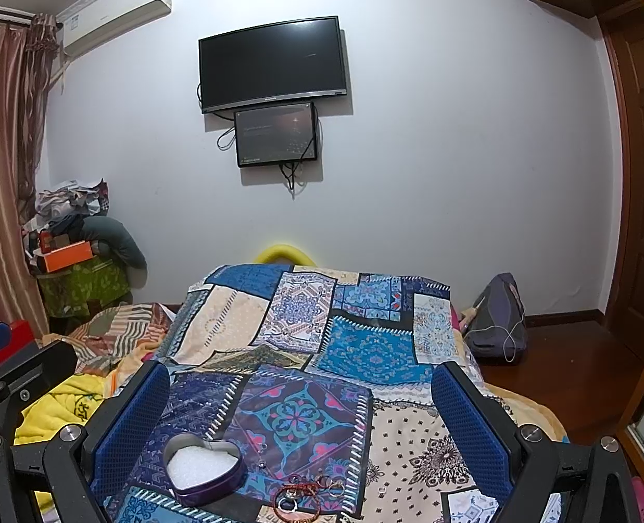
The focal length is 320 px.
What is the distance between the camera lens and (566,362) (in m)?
1.289

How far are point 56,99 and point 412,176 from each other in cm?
246.3

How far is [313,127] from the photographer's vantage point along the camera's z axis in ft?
4.658

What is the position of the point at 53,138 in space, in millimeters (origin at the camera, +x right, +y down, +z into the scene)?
(-1897, -927, 1580)

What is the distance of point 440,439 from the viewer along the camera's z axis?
1.191 feet

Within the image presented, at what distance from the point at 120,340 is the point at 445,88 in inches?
72.04

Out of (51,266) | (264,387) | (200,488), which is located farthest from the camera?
(51,266)

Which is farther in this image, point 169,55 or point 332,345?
point 169,55

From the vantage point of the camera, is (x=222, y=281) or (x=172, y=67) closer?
(x=222, y=281)

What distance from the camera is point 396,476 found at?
0.328m

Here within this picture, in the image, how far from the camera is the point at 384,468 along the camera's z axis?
0.344 meters

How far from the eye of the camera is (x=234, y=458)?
12.44 inches

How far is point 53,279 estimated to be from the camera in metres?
1.320

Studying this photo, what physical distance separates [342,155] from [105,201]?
1.440 metres

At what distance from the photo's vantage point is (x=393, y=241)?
161.4 centimetres

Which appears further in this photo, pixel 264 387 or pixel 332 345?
pixel 332 345

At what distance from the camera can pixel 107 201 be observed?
1671mm

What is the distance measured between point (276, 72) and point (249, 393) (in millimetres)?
1438

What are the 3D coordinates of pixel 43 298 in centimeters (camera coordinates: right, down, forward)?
(-165.4, 20.4, 138.0)

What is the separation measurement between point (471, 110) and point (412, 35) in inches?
19.06

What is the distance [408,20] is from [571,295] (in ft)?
6.078

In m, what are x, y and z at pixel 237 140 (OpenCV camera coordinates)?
(-0.403, -0.599, 1.461)

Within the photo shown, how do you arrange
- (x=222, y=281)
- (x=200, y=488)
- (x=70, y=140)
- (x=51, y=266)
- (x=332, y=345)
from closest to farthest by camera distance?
(x=200, y=488) → (x=332, y=345) → (x=222, y=281) → (x=51, y=266) → (x=70, y=140)
